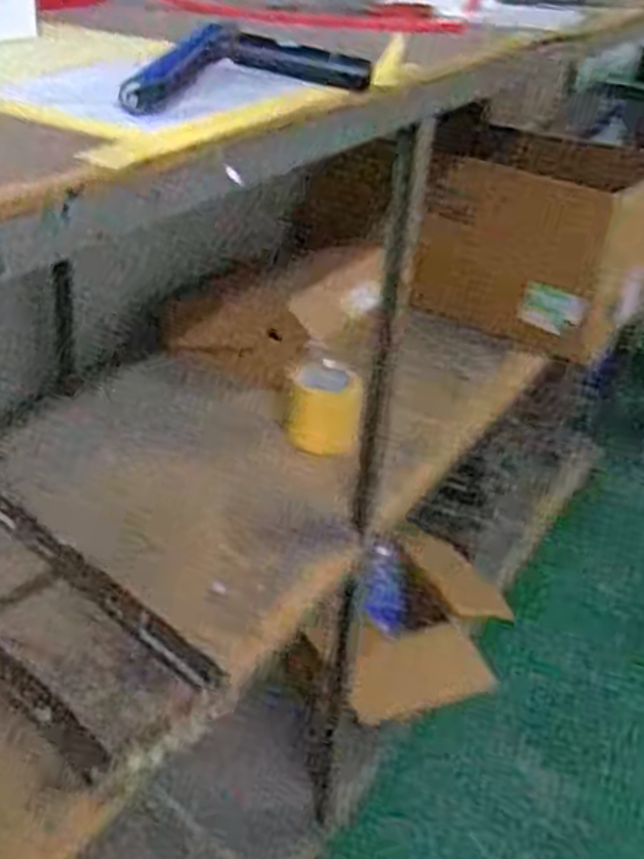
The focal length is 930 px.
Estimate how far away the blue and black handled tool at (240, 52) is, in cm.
78.3
